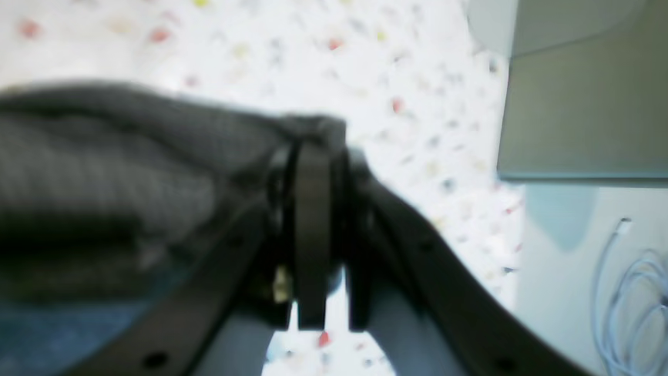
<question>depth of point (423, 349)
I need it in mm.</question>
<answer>Roughly 70 mm</answer>
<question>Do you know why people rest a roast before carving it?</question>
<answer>Resting lets the meat hold on to more of its juices when it is cut.</answer>
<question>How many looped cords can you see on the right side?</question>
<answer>Just one.</answer>
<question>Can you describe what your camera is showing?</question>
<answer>A dark gripper is over bunched dark grey fabric on a white surface with small colourful specks, with a grey-green object and a thin looped cord off to the right.</answer>
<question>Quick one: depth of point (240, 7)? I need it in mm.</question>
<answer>Roughly 244 mm</answer>
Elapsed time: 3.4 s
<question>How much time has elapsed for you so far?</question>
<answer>3.4 seconds have elapsed.</answer>
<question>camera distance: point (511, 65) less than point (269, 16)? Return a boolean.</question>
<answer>False</answer>
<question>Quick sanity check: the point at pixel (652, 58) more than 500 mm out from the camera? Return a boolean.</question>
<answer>False</answer>
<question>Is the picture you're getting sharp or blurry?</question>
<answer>Quite blurry.</answer>
